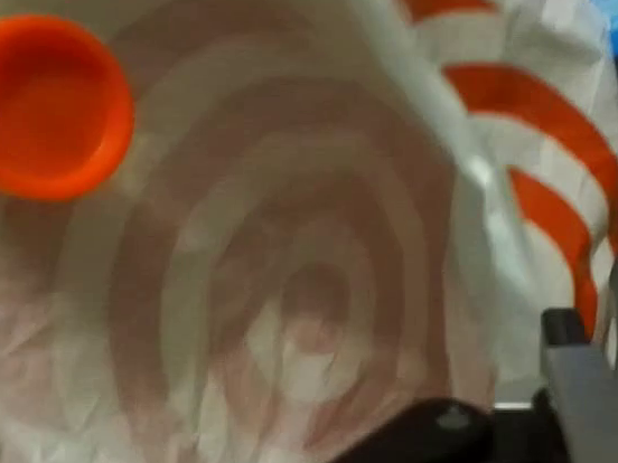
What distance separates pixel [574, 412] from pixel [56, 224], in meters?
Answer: Roughly 0.227 m in a straight line.
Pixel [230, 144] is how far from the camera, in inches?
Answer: Around 13.0 in.
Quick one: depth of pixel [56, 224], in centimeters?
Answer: I'd say 29.9 cm.
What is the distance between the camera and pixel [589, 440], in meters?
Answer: Maybe 0.101 m.
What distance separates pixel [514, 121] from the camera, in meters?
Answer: 0.382 m from the camera.
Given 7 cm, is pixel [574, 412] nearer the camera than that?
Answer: no
